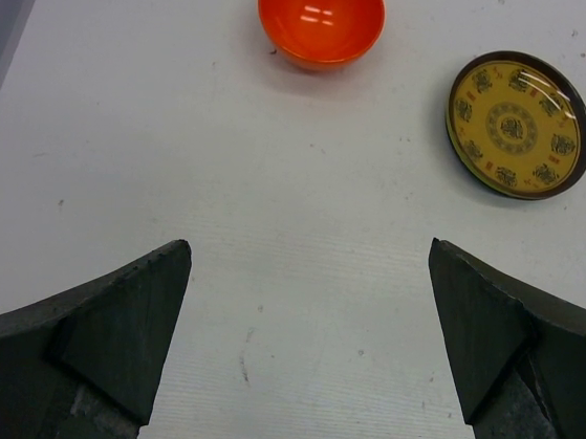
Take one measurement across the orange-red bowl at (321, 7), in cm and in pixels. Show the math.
True size ≈ 11.2 cm
Edges: (258, 10), (384, 10)
Size in the image = 384 - 258 = 126 px
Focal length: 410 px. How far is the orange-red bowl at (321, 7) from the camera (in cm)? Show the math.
Distance = focal length * true size / size in the image = 410 * 11.2 / 126 = 36.4 cm
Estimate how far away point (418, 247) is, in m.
0.373
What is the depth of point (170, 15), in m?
0.398
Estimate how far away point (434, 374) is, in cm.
34.7
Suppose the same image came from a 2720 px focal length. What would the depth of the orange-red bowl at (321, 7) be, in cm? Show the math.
Distance = focal length * true size / size in the image = 2720 * 11.2 / 126 = 241.8 cm
